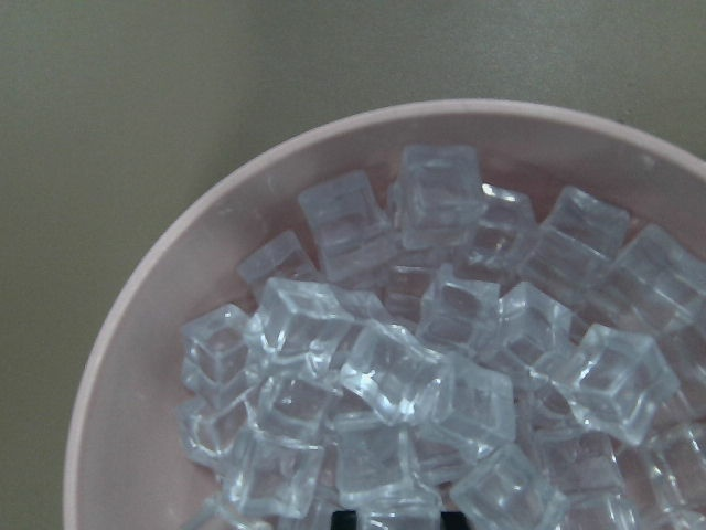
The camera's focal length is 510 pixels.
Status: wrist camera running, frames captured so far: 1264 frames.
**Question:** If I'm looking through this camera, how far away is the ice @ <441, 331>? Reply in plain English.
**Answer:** Close to 6.3 inches.

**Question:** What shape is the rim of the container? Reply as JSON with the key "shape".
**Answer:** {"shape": "round"}

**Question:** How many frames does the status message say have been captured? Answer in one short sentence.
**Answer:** The status message says 1264 frames have been captured.

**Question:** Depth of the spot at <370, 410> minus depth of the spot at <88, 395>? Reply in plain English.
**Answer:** The spot at <370, 410> sits 0.9 inches further back.

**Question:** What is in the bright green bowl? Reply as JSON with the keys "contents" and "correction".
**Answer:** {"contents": "clear pieces that look like ice cubes", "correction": "The bowl is pale pink, not bright green."}

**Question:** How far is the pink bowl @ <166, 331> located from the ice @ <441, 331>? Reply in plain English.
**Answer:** It comes to 3.3 inches.

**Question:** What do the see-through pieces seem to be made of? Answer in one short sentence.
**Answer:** They seem to be made of clear plastic or acrylic, though they could be real ice.

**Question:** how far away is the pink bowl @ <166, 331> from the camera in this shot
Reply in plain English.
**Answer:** It's about 6.0 inches away.

